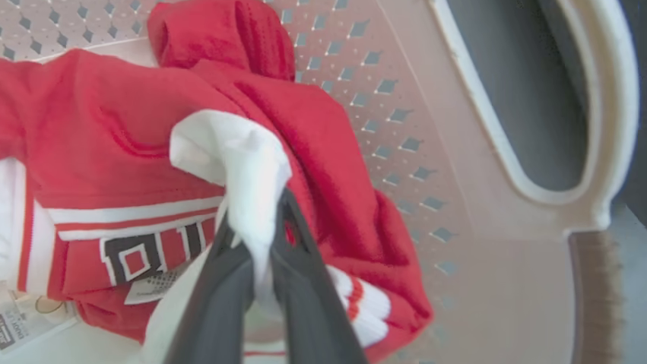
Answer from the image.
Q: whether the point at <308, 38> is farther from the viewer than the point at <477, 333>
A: yes
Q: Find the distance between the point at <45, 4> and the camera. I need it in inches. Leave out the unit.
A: 5.7
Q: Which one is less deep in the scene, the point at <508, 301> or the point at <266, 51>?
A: point at <508, 301>
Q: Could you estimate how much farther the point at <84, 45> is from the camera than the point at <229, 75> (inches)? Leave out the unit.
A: 1.3
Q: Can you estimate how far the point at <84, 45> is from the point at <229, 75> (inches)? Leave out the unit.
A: 3.8
